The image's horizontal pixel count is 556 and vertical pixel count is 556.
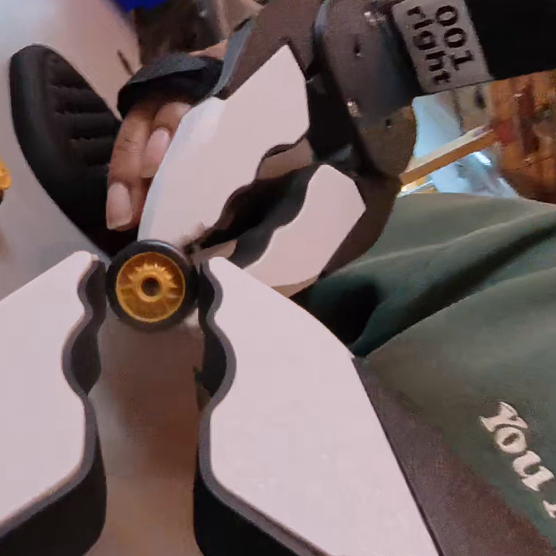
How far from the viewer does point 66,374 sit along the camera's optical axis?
0.083 m

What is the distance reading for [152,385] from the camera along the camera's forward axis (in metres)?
0.273

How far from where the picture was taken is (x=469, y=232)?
1.370 feet

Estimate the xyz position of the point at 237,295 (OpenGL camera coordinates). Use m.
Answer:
(-0.009, -0.004, -0.110)

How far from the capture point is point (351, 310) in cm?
39.7

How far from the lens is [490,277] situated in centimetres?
38.9

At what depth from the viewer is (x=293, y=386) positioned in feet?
0.294

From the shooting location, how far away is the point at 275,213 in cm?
18.9

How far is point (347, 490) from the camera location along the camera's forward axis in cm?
7.4

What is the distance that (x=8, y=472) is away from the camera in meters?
0.064
